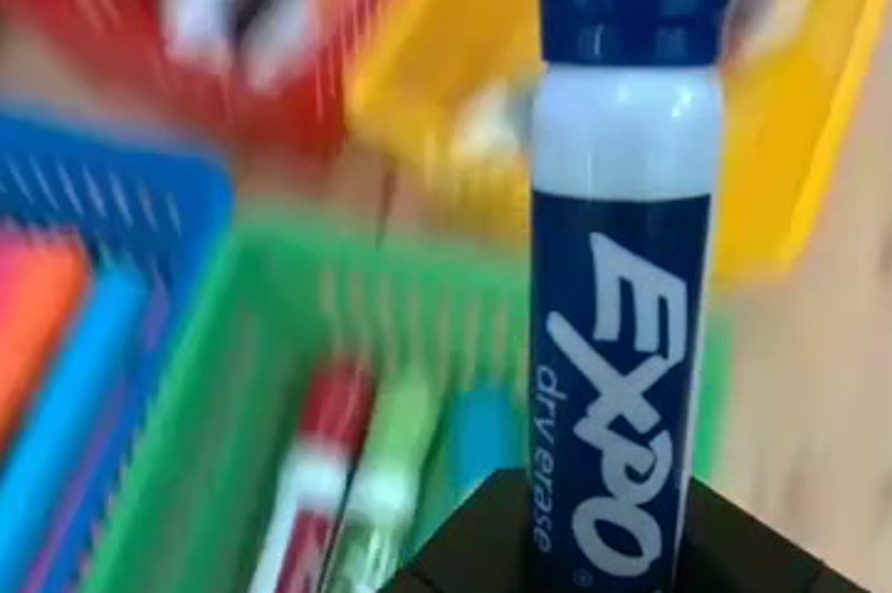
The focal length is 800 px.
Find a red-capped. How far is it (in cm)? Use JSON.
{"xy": [342, 394], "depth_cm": 20.6}
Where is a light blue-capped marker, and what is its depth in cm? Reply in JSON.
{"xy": [105, 337], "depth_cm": 20.4}
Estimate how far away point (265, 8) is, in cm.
24.8
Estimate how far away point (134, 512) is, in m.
0.154
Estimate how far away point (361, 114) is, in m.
0.188
